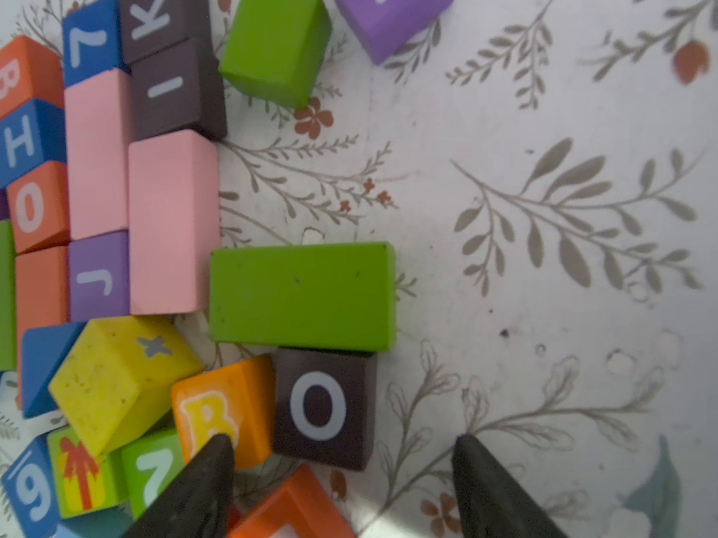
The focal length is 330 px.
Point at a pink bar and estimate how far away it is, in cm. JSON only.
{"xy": [100, 96], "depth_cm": 12.9}
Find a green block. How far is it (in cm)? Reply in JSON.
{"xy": [313, 296], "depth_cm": 9.9}
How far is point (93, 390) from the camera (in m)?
0.105
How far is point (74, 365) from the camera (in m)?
0.107
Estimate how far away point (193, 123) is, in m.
0.117
